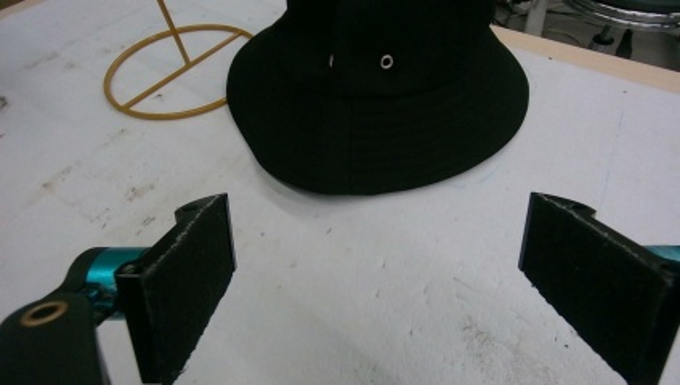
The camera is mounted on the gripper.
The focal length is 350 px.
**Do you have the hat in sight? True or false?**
true

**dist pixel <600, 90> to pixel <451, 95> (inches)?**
Looks like 6.3 inches.

